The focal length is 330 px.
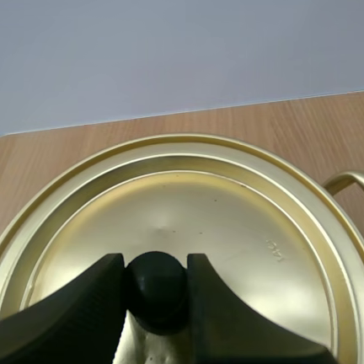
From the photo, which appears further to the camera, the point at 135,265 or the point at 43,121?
the point at 43,121

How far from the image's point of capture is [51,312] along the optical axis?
7.6 cm

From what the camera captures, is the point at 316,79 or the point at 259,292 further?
the point at 316,79

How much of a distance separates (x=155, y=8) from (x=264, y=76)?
4.29 inches

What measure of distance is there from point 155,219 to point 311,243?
0.245 ft

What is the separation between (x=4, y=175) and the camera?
33.5cm

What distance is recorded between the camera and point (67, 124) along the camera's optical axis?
0.351 meters

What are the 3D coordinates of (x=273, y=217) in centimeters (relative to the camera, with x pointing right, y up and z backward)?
(4.3, -1.6, -15.2)

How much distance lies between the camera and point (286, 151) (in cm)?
27.5

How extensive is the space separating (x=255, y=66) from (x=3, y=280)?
243 millimetres

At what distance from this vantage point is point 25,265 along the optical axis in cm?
15.5

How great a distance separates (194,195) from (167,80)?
163mm

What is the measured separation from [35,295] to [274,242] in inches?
4.43

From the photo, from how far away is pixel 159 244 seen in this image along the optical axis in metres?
0.161

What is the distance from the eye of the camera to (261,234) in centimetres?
15.1

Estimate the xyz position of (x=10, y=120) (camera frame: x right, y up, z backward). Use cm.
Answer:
(-18.1, 6.6, -35.0)

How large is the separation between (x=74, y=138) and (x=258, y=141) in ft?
0.611

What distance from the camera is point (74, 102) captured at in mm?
324

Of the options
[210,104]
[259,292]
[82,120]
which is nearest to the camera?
[259,292]

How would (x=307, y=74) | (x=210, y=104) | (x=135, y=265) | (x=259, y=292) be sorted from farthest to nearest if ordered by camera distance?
(x=210, y=104), (x=307, y=74), (x=259, y=292), (x=135, y=265)

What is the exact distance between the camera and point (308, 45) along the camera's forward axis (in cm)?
26.0

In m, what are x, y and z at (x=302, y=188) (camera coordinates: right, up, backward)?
(0.055, -0.003, -0.148)

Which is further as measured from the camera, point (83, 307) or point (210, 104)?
point (210, 104)
